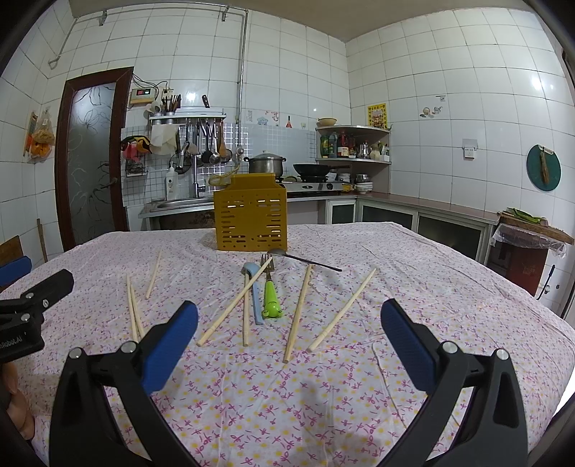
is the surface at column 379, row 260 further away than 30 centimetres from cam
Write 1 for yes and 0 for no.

1

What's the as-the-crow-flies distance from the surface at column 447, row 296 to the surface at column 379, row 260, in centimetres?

I'd say 16 centimetres.

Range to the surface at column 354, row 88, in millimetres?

Estimated at 2114 millimetres.

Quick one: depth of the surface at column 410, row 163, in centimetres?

Estimated at 178 centimetres.

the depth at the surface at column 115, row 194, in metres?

It's 1.28 metres away.

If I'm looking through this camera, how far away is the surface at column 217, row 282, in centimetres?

Roughly 33 centimetres from the viewpoint.

